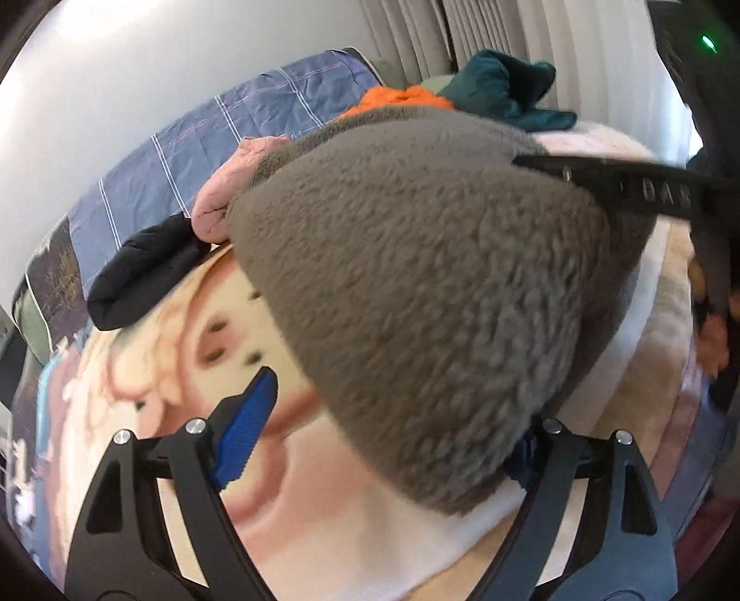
Tell me the distance from the camera to the surface at (162, 186). Report lengths in metres. Tell me briefly.
It's 0.84 metres away.
Is the surface at (237, 464) or is the surface at (333, 61) the farther one from the camera? Tell me briefly.
The surface at (333, 61), by depth.
Could you tell me how far apart the surface at (294, 109) and the surface at (237, 464) really are? Report lengths in metres. Tell me briefly.
Roughly 1.28 metres in a straight line.
Compute the depth difference, the surface at (294, 109) minus the surface at (531, 453). Report lengths in metres. Tell me briefly.
by 0.93 metres
